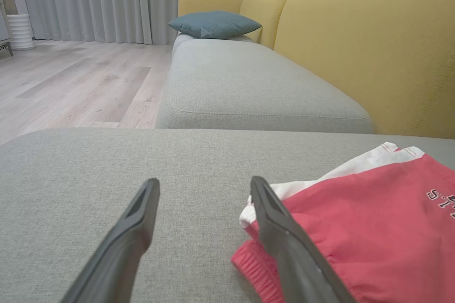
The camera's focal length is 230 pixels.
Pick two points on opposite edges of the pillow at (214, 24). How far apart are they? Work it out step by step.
True size ≈ 65.1 cm
Edge pixels: (168, 24), (260, 24)
Size in pixels = 260 - 168 = 92 px
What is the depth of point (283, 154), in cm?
31.5
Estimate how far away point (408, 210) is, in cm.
19.5
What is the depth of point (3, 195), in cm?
23.4
